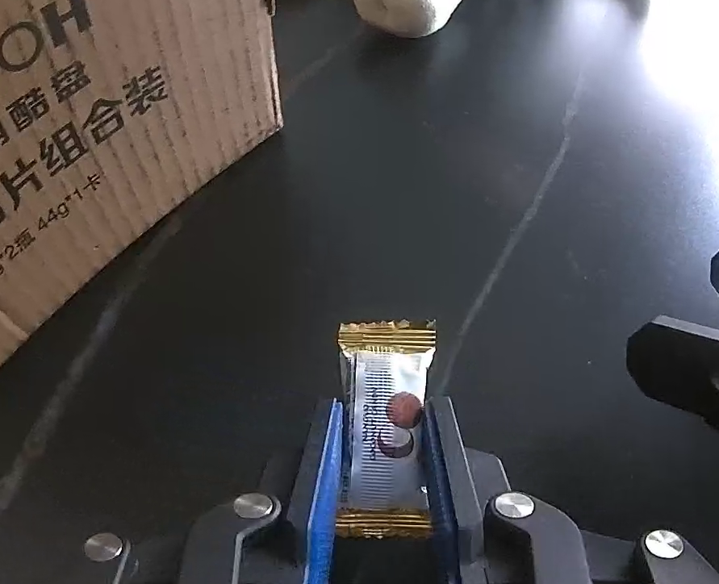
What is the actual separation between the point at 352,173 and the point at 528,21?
0.17 metres

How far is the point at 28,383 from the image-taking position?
0.450 feet

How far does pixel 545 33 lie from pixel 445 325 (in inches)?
8.07

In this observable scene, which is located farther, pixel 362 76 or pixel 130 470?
pixel 362 76

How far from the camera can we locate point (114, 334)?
147 mm

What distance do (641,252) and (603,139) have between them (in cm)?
6.3

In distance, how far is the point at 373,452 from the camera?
111 mm

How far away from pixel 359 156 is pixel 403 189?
25 mm

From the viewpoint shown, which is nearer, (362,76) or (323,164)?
(323,164)

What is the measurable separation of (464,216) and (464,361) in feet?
0.18

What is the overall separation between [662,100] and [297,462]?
0.24m

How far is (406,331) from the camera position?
128 millimetres

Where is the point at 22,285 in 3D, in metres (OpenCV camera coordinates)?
(-0.106, -0.002, 0.130)

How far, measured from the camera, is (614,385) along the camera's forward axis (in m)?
0.13

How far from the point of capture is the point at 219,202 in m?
0.17

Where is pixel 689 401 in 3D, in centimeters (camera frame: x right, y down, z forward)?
(6.6, 2.2, 8.3)

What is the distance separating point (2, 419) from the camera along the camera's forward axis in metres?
0.13

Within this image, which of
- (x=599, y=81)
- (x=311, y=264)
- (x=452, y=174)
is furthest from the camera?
(x=599, y=81)

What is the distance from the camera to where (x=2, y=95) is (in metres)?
0.09

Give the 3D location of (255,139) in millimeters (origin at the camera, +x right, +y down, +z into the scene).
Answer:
(-41, -59, 183)

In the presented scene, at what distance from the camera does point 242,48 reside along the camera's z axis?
0.487 feet

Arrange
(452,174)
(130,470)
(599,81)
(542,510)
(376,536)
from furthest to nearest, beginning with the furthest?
(599,81), (452,174), (130,470), (376,536), (542,510)

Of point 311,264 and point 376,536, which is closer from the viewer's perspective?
point 376,536
